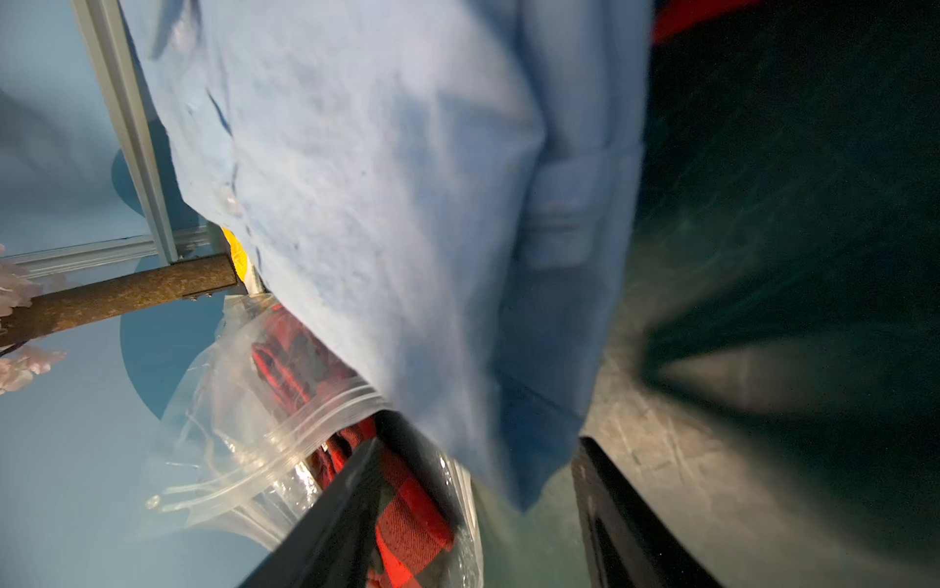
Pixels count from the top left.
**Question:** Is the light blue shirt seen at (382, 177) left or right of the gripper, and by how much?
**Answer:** Around 0.017 meters left.

